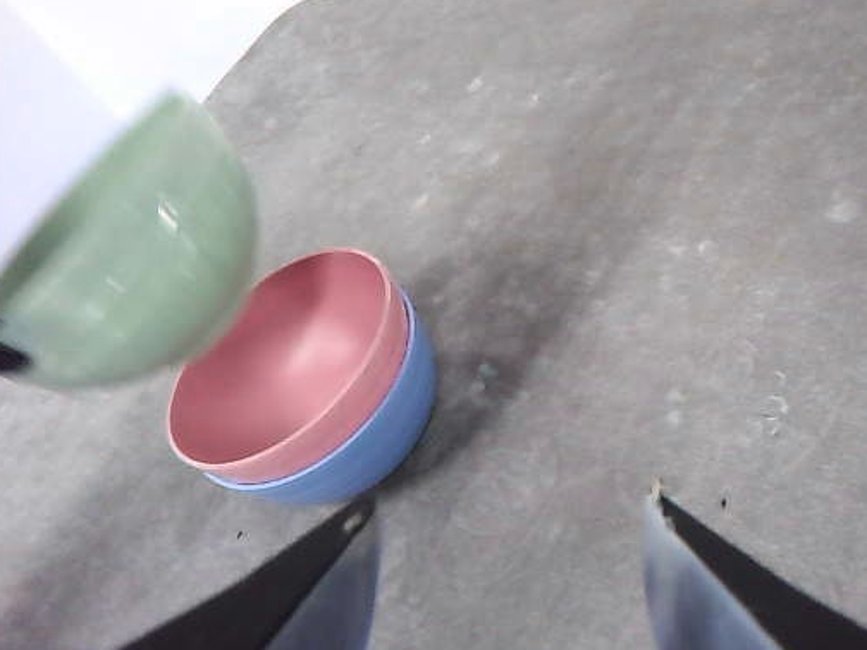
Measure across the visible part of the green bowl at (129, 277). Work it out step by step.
True size ≈ 12.8 cm
Opposite edges: (27, 378), (240, 166)
Size in the image = √((240 - 27)² + (378 - 166)²) = 301 px
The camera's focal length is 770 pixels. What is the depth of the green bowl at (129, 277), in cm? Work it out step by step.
Depth = focal length · true size / size in the image = 770 · 12.8 / 301 = 32.7 cm
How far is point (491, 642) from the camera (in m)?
0.374
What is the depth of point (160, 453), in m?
0.569
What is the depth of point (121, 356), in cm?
33.2
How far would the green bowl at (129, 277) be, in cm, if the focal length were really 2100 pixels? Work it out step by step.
Depth = focal length · true size / size in the image = 2100 · 12.8 / 301 = 89.3 cm
